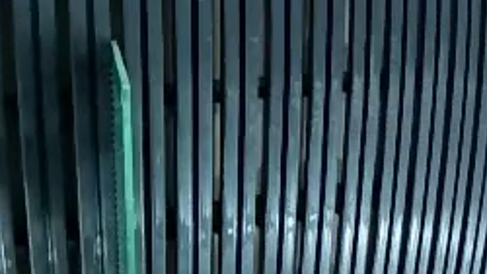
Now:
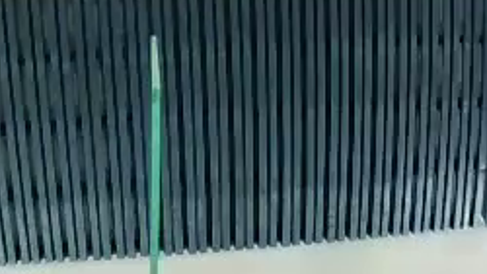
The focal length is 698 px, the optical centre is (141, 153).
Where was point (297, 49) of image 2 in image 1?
[295, 97]
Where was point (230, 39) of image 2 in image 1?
[175, 81]
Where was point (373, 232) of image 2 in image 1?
out of view
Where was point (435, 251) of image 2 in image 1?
out of view
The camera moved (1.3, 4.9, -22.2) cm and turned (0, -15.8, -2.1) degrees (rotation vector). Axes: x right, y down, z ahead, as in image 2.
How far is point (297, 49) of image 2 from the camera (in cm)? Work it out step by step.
Match in image 1: (295, 97)
Lens distortion: small
With the camera's turn undone = (295, 97) rotated by (0, 15.8, 2.1) degrees = (518, 101)
Parallax in x = 518 - 297 = 221 px
Pixels from centre = 518 - 141 = 377 px
Depth = (focal length * move right - pixels from centre * move ahead) / parallax = (698 * 1.3 - 377 * (-22.2)) / 221 = (907.4 - (-8369.4)) / 221 = 9276.8 / 221 = 42.0 cm
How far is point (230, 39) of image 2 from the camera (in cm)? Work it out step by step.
Match in image 1: (175, 81)
Lens distortion: small
With the camera's turn undone = (175, 81) rotated by (0, 15.8, 2.1) degrees = (379, 82)
Parallax in x = 379 - 230 = 149 px
Pixels from centre = 379 - 141 = 238 px
Depth = (focal length * move right - pixels from centre * move ahead) / parallax = (698 * 1.3 - 238 * (-22.2)) / 149 = (907.4 - (-5283.6)) / 149 = 6191 / 149 = 41.6 cm
